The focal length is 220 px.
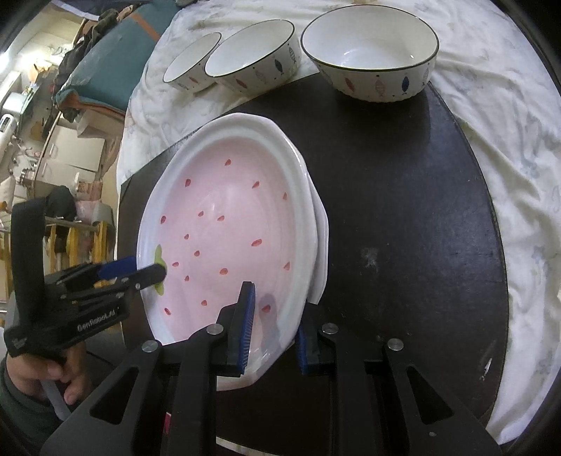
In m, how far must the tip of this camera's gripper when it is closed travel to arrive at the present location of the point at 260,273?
0.014

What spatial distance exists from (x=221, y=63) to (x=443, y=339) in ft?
1.143

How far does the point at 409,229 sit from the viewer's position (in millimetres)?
127

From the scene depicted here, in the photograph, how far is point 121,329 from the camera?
283 millimetres

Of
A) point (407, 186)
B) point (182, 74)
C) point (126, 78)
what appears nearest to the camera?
point (407, 186)

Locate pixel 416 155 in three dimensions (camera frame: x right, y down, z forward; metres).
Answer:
(0.109, -0.059, 0.128)

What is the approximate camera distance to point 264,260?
0.431 feet

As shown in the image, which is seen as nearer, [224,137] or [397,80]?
[397,80]

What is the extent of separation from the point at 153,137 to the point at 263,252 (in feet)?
1.039

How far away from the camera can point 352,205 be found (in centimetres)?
14.8

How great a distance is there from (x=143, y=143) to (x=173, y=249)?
266 mm

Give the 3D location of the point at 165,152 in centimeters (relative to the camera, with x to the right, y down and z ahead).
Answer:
(-15.7, -12.0, 27.5)

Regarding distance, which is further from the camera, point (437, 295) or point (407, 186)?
point (407, 186)

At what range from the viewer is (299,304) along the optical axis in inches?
3.44

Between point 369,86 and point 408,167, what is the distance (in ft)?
0.214

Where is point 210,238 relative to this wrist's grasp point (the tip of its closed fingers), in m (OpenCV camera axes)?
(-0.047, -0.033, 0.029)

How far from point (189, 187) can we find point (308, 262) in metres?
0.134

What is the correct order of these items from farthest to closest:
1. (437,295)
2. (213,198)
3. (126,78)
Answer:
1. (126,78)
2. (213,198)
3. (437,295)

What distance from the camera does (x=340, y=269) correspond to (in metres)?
0.146

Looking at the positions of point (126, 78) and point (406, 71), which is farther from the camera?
point (126, 78)

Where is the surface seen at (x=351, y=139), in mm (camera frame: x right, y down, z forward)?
(65, -76, 155)

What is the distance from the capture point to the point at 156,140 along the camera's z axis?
11.73 inches

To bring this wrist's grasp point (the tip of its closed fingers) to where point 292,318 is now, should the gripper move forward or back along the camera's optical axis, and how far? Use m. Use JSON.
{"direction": "back", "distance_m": 0.042}

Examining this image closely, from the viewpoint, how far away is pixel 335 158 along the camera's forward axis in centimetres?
15.9

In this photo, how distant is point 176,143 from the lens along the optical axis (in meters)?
0.265

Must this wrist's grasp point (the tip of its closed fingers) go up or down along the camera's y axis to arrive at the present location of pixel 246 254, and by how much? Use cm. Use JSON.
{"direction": "up", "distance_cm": 2.3}

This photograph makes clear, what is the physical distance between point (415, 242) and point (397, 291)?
36 millimetres
